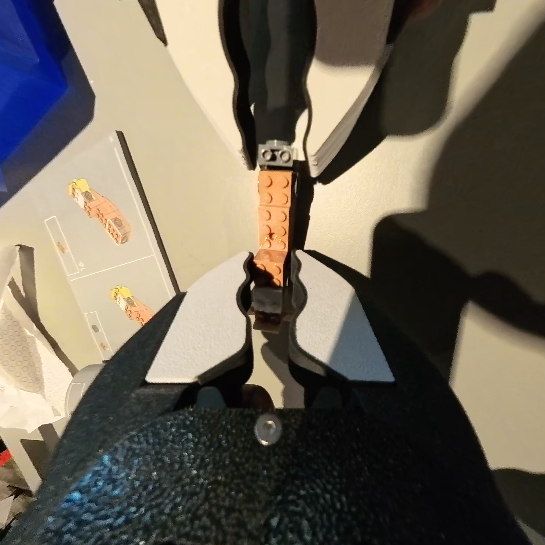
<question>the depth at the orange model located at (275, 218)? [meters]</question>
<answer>0.119 meters</answer>
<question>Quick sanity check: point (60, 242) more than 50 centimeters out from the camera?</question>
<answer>no</answer>
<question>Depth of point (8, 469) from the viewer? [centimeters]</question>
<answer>280.7 centimeters</answer>
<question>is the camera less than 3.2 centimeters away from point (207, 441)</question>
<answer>no</answer>
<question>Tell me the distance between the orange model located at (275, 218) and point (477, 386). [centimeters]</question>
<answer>15.3 centimeters</answer>
